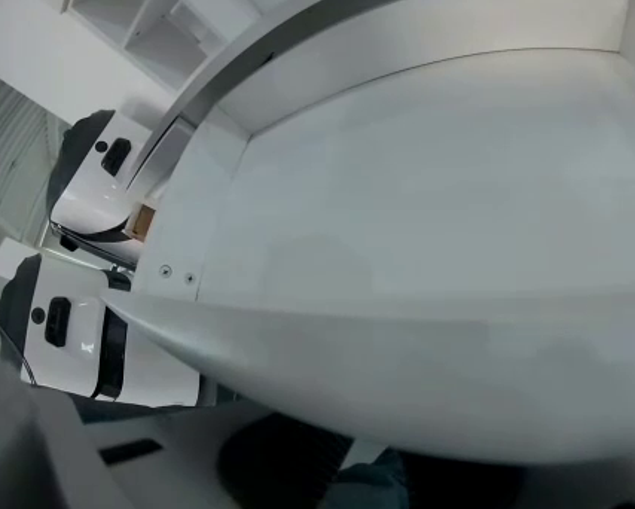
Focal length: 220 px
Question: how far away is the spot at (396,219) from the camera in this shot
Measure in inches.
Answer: It's 5.5 in away.

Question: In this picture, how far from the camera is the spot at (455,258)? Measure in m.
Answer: The depth is 0.115 m.

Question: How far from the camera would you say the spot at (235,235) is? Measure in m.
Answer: Roughly 0.254 m.

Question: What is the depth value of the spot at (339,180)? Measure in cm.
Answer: That's 17.7 cm.

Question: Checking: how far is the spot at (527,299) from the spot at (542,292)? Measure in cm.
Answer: roughly 1.1 cm

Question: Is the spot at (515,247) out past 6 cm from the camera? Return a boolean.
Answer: True

